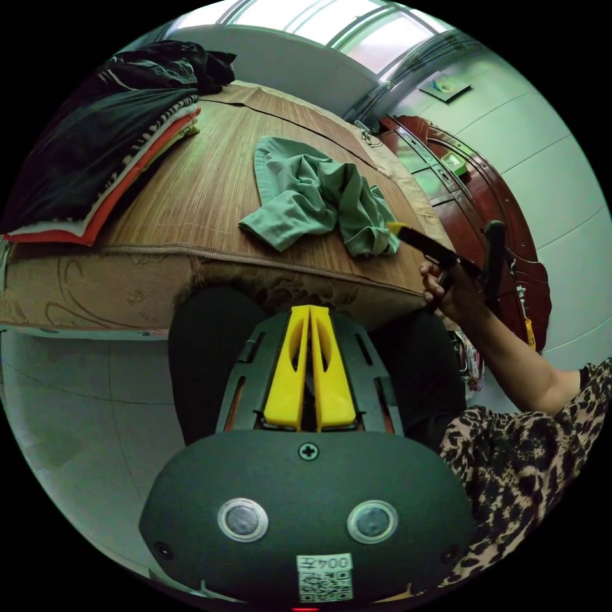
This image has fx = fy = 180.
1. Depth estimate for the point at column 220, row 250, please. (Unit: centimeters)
Estimated at 22.7 cm.
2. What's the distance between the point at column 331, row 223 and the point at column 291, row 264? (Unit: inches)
Around 6.1 in, point to point.
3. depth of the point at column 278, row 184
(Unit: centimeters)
It's roughly 32.5 cm from the lens.
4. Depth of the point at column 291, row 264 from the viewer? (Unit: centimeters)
Looks like 28.1 cm.
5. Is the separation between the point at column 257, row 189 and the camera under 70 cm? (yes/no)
Yes
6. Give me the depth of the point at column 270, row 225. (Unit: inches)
Its depth is about 10.3 in.
